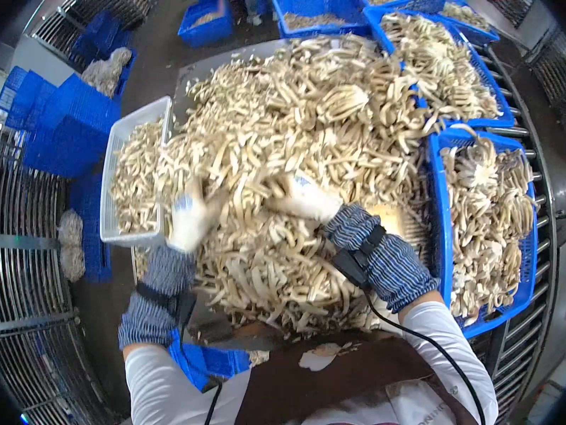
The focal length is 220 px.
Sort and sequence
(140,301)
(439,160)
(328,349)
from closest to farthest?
(140,301) < (328,349) < (439,160)

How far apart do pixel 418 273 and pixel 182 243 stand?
0.412 metres

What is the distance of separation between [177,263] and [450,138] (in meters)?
0.707

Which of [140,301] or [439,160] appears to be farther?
[439,160]

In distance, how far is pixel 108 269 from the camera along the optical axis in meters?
1.619

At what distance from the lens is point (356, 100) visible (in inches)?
18.50

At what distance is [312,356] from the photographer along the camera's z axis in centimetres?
33.5

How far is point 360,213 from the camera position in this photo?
14.38 inches

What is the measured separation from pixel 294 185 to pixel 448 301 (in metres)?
0.462

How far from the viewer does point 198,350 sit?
3.306 feet

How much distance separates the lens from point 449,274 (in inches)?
15.17

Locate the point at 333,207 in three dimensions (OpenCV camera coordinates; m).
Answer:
(0.090, -0.009, 0.385)

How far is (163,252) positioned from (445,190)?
2.050 feet

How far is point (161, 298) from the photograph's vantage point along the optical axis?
318mm

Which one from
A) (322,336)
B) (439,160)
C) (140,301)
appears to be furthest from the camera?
(322,336)

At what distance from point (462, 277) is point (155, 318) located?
0.692m

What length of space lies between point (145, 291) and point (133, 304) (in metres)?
0.037

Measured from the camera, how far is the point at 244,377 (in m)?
0.263

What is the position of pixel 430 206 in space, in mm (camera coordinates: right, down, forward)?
(456, -17, 556)

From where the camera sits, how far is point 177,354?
0.869 metres

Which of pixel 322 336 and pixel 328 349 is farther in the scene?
pixel 322 336

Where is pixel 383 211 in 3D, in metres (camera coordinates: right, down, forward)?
(0.297, -0.004, 0.591)

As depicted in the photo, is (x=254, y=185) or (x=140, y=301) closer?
(x=140, y=301)
